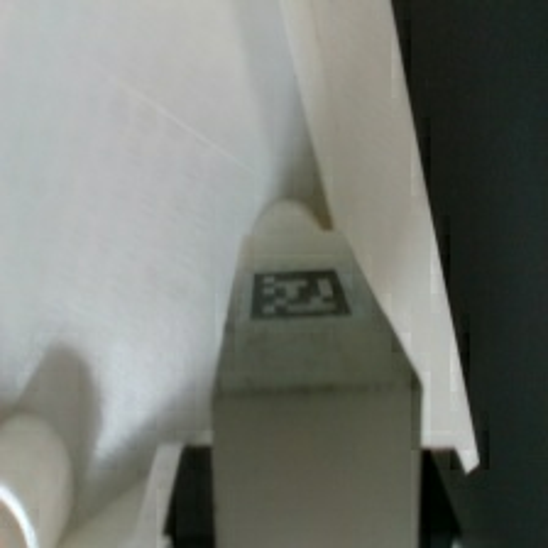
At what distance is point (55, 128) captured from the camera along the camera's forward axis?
133mm

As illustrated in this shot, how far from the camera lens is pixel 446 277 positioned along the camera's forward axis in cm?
14.5

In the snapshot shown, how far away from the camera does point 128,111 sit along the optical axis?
133 mm

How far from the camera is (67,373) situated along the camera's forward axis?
148mm

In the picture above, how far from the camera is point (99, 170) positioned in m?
0.136

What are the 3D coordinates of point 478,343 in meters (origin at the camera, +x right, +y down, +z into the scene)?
(0.077, 0.016, 0.149)

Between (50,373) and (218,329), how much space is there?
0.065 m

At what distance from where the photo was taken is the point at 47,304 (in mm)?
143

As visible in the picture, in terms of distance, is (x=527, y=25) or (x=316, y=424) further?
(x=527, y=25)

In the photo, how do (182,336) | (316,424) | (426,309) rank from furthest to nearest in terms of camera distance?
1. (182,336)
2. (426,309)
3. (316,424)

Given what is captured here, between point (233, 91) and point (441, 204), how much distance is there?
7.8 centimetres

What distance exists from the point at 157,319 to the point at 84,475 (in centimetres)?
4.9

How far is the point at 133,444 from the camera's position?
15.3 cm

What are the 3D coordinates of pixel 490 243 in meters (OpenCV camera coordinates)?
(0.078, -0.005, 0.143)

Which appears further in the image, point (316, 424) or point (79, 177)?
point (79, 177)

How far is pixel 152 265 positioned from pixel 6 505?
7.7cm

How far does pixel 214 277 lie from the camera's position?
14.2 centimetres
